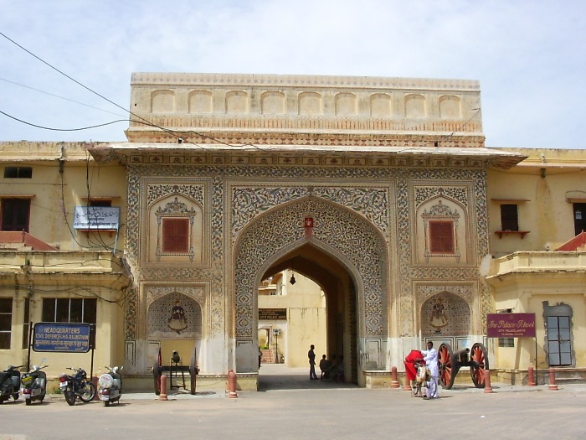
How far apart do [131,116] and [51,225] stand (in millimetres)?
3649

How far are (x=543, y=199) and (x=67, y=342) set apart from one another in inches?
538

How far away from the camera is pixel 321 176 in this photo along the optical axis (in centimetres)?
2022

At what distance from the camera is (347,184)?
66.6 ft

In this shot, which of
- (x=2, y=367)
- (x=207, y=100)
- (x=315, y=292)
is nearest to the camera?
(x=2, y=367)

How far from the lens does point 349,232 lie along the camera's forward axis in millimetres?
20531

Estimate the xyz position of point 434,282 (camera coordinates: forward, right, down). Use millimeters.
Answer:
(20062, 3811, 1686)

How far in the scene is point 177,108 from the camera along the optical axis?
20.5m

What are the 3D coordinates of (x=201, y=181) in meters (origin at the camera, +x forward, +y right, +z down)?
(19.88, -2.44, -1.02)

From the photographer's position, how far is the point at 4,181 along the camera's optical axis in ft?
66.9

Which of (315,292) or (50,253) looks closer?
(50,253)

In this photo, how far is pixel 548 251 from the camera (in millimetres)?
20984

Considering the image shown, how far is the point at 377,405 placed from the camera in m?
14.6

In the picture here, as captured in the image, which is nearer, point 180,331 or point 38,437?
point 38,437

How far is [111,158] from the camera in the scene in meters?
20.1

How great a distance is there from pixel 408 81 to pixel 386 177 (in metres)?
3.04

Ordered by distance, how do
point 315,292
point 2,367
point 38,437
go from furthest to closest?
point 315,292, point 2,367, point 38,437

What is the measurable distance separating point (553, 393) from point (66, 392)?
10405 mm

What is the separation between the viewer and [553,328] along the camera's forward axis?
19.0 m

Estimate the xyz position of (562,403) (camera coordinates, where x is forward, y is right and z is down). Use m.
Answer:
(13.98, 5.05, 3.43)

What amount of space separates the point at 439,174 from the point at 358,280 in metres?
3.67

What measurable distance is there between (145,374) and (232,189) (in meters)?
5.25
